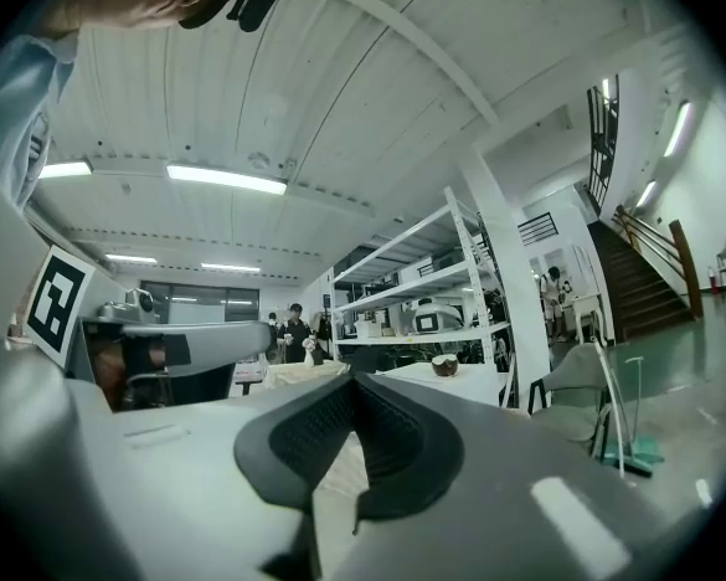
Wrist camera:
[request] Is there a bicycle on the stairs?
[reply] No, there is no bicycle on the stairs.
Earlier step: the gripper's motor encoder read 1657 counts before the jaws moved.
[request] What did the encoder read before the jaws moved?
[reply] The encoder read 1657 counts.
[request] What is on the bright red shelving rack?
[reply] The shelving rack is white, not red, and it holds various items, including one with a black-and-white square marker.
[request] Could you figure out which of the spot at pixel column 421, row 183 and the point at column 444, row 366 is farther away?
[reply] spot at pixel column 421, row 183
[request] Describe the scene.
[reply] A dark gripper is in the foreground of a large indoor room with a pale ceiling and long light fixtures. A white shelving rack stands near the middle, with people in the background. On the right are a chair and a staircase with a wooden railing.
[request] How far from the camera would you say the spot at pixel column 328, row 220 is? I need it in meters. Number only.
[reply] 2.82
